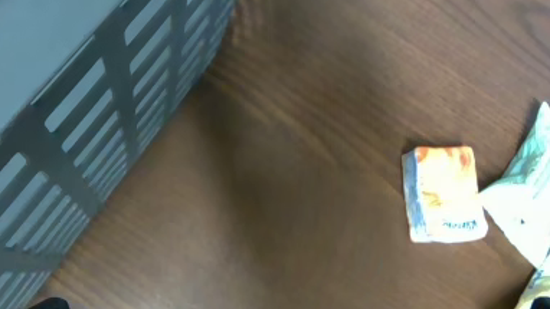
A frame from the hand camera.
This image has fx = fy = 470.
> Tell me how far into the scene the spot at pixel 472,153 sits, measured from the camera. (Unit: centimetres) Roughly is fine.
Maybe 39 centimetres.
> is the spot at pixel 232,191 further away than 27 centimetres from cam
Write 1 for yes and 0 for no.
1
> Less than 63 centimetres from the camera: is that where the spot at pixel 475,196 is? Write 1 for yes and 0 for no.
1
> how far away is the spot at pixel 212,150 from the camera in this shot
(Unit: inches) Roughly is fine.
The spot at pixel 212,150 sits about 14 inches away.
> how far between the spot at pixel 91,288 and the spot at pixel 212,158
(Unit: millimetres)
About 124 millimetres apart.
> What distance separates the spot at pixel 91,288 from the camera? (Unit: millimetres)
323 millimetres.
